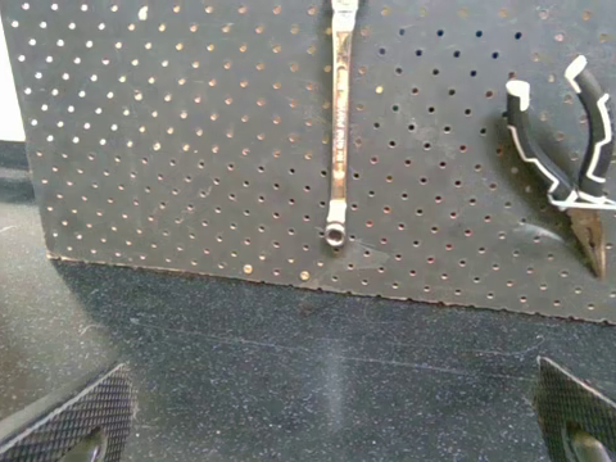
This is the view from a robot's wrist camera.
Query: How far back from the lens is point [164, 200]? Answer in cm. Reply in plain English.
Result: In camera coordinates, point [164, 200] has a depth of 37.5cm.
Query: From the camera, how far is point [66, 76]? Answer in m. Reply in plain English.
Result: In this image, the depth of point [66, 76] is roughly 0.355m.
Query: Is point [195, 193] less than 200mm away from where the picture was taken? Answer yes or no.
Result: No.
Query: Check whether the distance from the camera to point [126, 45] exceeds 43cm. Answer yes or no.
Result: No.
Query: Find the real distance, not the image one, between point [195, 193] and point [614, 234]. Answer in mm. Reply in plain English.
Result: distance from point [195, 193] to point [614, 234] is roughly 336mm
